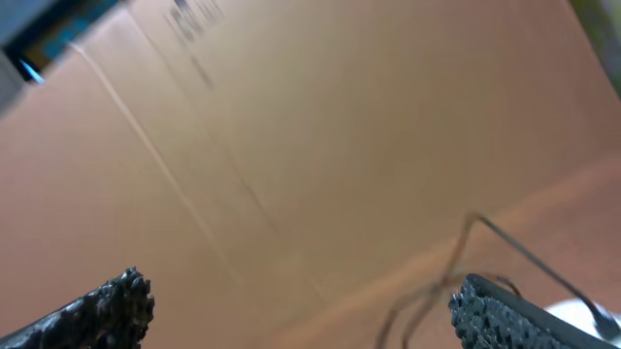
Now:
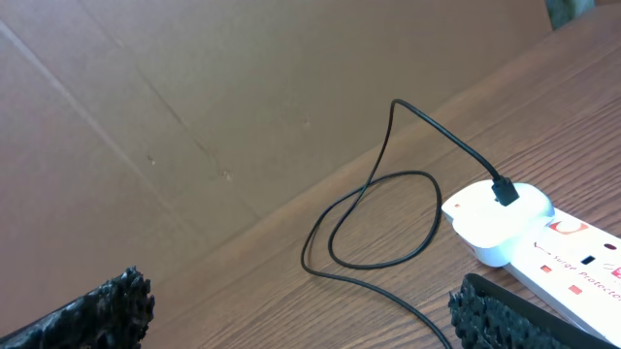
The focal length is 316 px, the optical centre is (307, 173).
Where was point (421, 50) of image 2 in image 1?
[493, 150]
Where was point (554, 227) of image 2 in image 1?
out of view
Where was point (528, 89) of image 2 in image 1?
[619, 197]
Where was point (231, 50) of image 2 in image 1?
[313, 148]
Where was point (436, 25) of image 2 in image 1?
[507, 128]
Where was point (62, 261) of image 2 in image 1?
hidden
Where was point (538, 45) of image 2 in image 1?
out of view
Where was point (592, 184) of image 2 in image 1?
out of view
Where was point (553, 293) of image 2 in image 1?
out of view
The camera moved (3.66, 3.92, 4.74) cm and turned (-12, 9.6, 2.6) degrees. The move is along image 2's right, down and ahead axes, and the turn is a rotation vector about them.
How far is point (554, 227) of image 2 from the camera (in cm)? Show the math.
Match in image 1: out of view, so can't triangulate
Depth ~ 24.0 cm
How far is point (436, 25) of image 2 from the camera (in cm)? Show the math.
Match in image 1: (507, 128)
Lens distortion: small
Corrected for the turn = (507, 128) rotated by (12, -9.6, -2.6) degrees = (444, 57)
Shift in y = 57 - 25 = 32 px
Pixels from centre = 57 - 173 = -116 px
Depth = (focal length * move down - pixels from centre * move ahead) / shift = (316 * 3.92 - (-116) * 4.74) / 32 = (1238.72 - (-549.84)) / 32 = 1788.56 / 32 = 55.9 cm
